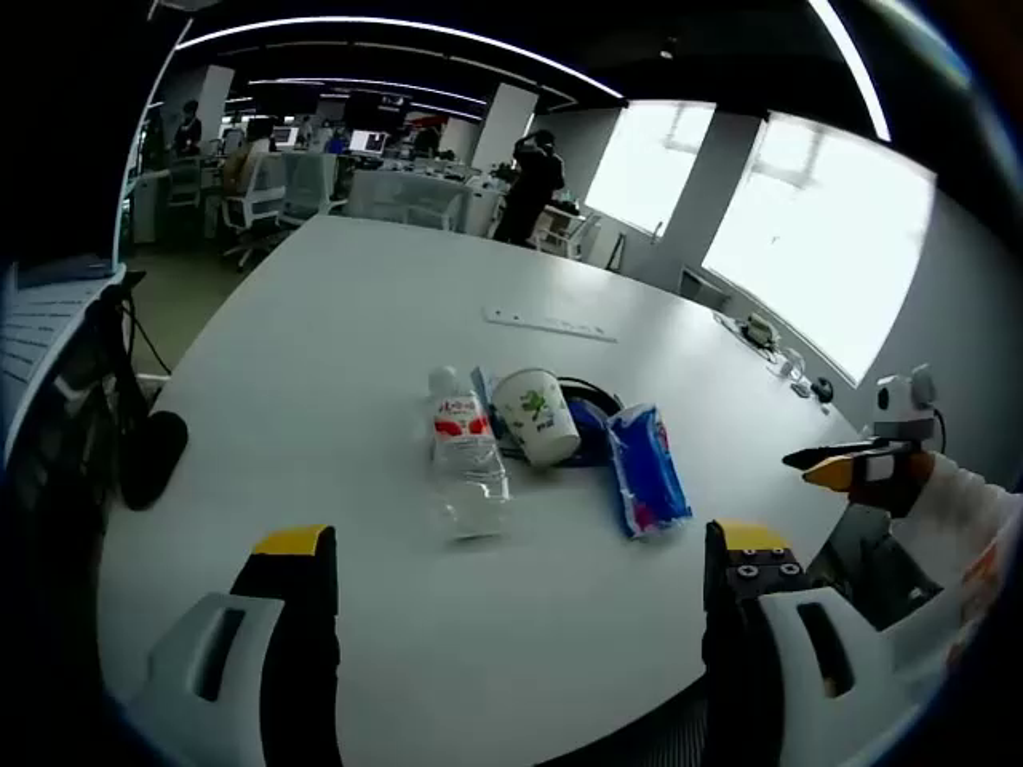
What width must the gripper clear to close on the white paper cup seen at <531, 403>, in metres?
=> 0.056 metres
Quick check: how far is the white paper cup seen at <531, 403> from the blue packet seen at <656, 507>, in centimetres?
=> 16.7 centimetres
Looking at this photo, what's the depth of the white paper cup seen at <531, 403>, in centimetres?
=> 31.4 centimetres
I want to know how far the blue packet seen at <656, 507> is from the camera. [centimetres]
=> 30.7 centimetres
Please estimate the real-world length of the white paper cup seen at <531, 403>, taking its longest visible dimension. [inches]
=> 3.8 inches
